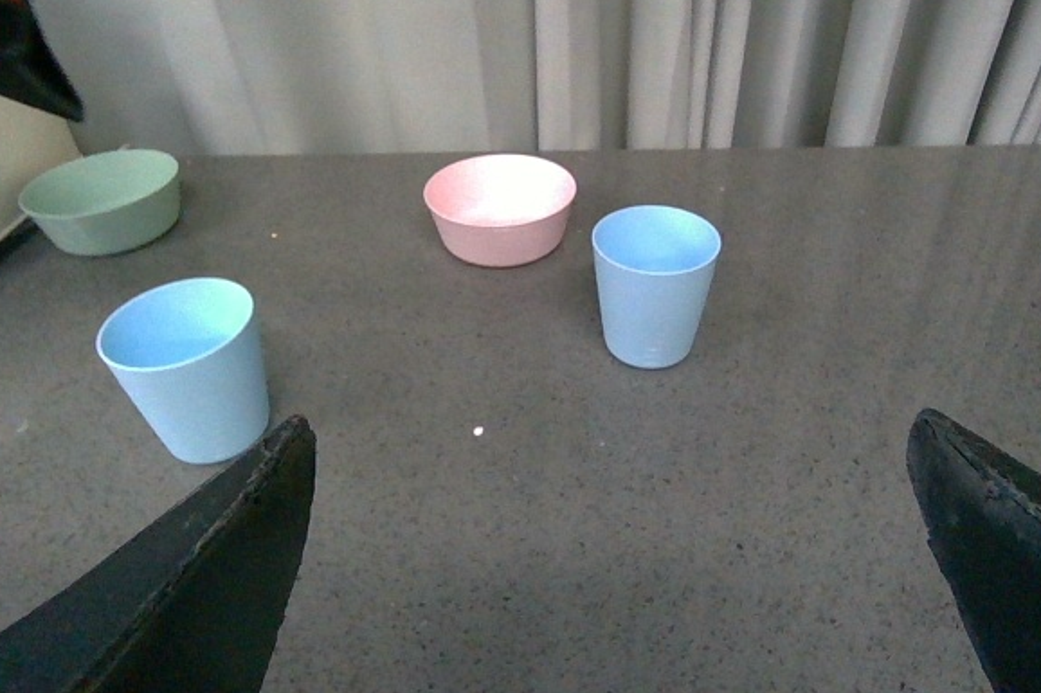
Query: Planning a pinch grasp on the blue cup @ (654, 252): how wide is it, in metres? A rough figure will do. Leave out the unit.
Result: 0.06
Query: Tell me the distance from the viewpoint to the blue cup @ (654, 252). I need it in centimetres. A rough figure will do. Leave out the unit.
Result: 47
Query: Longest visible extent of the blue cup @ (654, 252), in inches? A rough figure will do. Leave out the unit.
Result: 4
